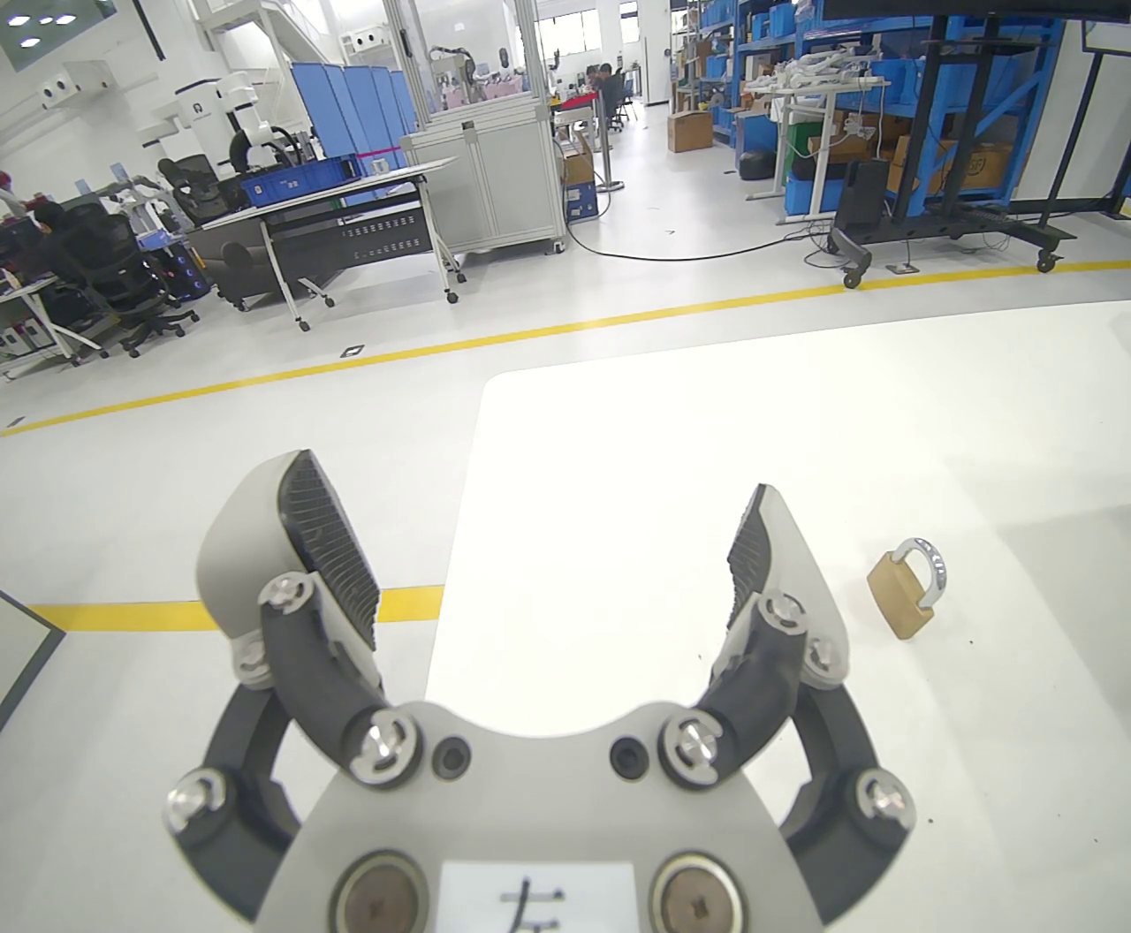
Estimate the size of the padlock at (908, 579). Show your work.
True size ≈ 4.3 cm
Endpoints: (890, 551), (932, 618)
Size in the image = √((932 − 890)² + (618 − 551)²) = 79 px
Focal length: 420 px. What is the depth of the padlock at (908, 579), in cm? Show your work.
Depth = focal length × true size / size in the image = 420 × 4.3 / 79 = 22.9 cm
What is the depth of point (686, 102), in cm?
657.5
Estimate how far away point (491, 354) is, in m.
2.074
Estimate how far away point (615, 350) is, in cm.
193.4
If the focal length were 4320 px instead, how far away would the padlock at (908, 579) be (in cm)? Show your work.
Depth = focal length × true size / size in the image = 4320 × 4.3 / 79 = 235.1 cm
